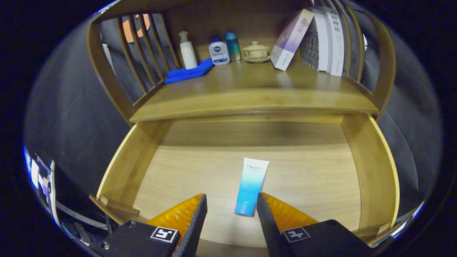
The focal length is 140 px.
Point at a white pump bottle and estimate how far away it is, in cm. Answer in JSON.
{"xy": [187, 51], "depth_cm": 36.6}
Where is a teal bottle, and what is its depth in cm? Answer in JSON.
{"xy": [233, 46], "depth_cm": 36.3}
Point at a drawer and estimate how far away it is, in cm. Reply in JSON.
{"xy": [143, 164], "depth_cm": 28.1}
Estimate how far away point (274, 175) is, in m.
0.236
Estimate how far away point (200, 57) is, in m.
0.425
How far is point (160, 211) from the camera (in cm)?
21.3
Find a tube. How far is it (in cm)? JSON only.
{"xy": [251, 185], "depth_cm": 22.5}
